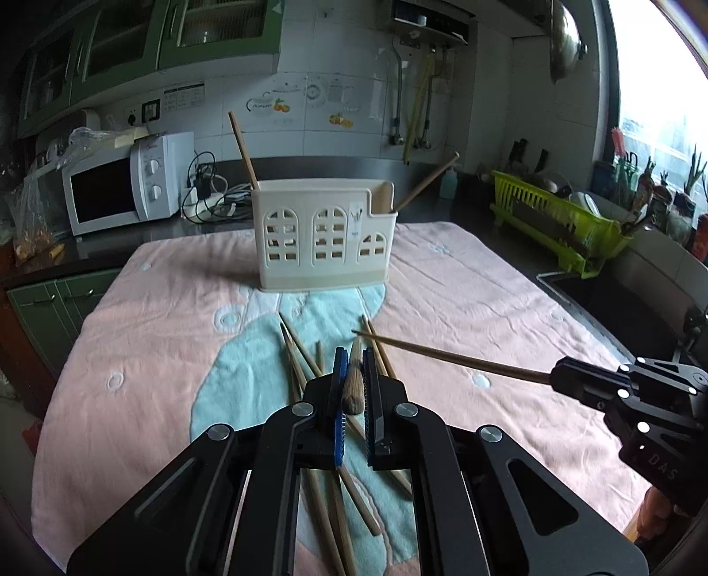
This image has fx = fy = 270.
In the real scene, the cream holder at pixel (x=325, y=233) and point (x=451, y=410) are separated by 25.3 cm, point to point.
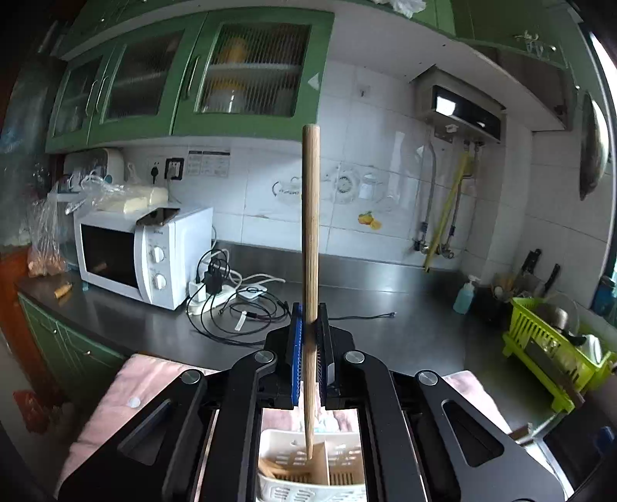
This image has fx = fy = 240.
In the real scene, point (x=221, y=175) and the wooden chopstick at pixel (x=310, y=231) are separated by 83.7 cm, point to point.
